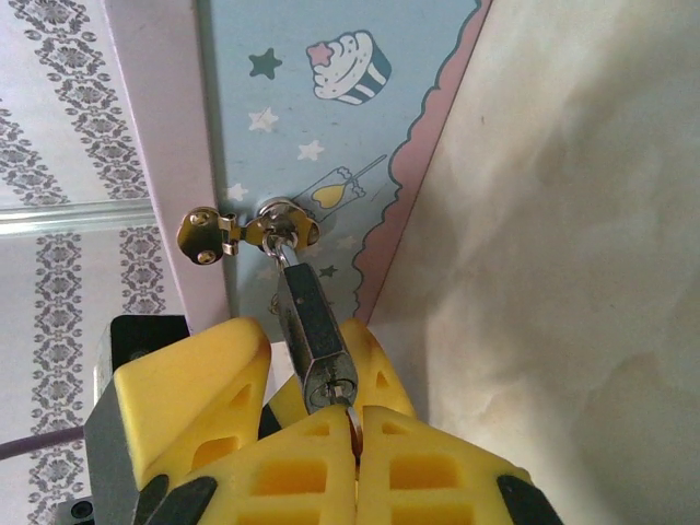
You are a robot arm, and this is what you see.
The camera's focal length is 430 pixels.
**Question:** What's the distance to the small metal padlock from the camera position?
**Answer:** 9.7 centimeters

**Question:** Point to the thin key.
**Answer:** [352, 418]

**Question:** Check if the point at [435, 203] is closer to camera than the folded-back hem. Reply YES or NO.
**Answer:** not found

**Question:** Straight-line distance, the point at [420, 96] to the point at [37, 491]?
**Answer:** 79.5 centimeters

